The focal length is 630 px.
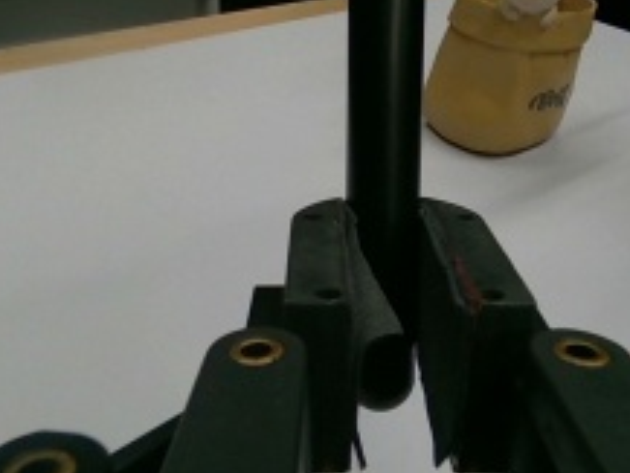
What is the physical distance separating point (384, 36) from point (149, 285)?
179 millimetres

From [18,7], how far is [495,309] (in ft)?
5.878

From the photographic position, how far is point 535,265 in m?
0.270

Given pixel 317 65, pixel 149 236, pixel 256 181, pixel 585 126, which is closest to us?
pixel 149 236

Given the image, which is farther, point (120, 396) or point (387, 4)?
point (120, 396)

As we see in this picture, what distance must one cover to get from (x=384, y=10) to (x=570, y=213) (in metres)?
0.250

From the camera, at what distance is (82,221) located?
10.70 inches

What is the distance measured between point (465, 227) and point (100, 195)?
23.4 cm

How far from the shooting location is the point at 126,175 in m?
0.305

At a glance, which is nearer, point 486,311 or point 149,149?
point 486,311

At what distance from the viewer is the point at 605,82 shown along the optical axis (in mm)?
450

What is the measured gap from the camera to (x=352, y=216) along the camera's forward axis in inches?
3.57

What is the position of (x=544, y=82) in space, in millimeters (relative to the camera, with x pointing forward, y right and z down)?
(321, 118, -79)

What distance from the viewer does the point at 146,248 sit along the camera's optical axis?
26.0cm

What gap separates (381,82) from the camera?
0.282ft

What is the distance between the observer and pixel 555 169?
339mm

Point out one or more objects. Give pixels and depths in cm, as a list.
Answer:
- brush (381, 94): 8.6 cm
- pot (506, 73): 31.6 cm

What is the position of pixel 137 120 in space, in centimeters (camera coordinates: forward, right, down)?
(35.2, -9.9, -6.5)
